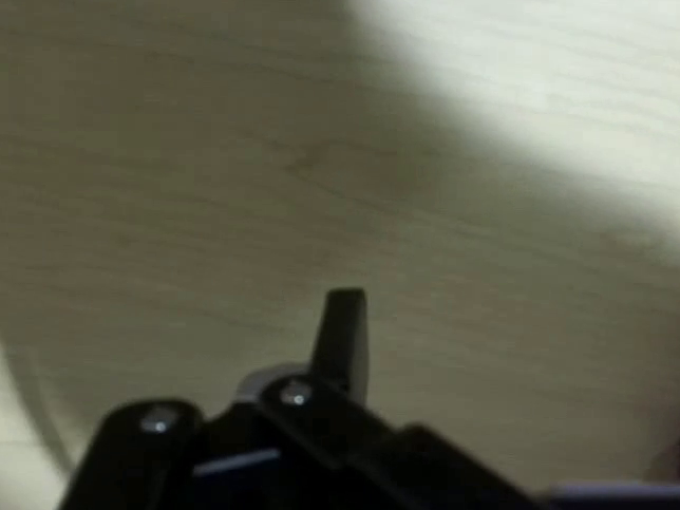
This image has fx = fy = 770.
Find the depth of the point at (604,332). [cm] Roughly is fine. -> Roughly 24 centimeters.
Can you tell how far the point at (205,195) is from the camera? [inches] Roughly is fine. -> About 9 inches from the camera.
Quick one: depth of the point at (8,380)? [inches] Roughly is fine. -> 10 inches from the camera.
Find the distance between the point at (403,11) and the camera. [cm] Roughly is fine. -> I'd estimate 21 centimeters.
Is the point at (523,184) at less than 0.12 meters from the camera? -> No
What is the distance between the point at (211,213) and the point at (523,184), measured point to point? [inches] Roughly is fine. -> They're about 4 inches apart.
